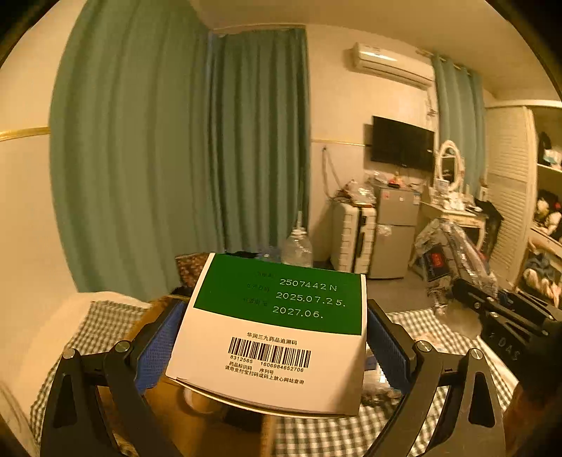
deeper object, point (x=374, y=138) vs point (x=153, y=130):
Point (x=374, y=138)
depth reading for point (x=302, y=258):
1.55 metres
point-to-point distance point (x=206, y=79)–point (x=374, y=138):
1.62 metres
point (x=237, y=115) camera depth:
1.75 metres
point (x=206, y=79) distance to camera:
1.50 metres
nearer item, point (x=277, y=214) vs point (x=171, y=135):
Point (x=171, y=135)
